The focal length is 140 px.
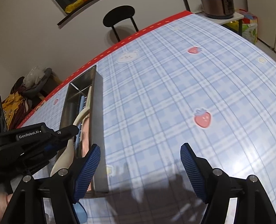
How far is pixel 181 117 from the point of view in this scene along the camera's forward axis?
0.630 feet

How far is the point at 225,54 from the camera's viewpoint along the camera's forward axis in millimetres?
208

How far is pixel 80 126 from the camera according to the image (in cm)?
27.8

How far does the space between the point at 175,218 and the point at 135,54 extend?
0.35 metres

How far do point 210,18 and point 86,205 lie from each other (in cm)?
130.4

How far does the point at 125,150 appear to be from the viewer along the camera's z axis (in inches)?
8.13

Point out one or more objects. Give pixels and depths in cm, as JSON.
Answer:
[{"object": "checked table", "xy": [184, 94], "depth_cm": 20.8}]

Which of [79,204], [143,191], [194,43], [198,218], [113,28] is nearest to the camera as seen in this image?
[198,218]

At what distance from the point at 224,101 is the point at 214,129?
47mm

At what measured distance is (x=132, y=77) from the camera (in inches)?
11.34

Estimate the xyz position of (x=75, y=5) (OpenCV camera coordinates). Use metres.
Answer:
(-0.487, -0.821, 0.731)

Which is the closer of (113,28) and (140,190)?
(140,190)

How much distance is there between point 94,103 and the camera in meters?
0.25

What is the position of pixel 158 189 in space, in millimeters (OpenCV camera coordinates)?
(26, 100, 154)

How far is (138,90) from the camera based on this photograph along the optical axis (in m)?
0.26

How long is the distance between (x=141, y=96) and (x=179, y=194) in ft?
0.58

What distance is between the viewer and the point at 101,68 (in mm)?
371

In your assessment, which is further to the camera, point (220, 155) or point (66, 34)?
point (66, 34)
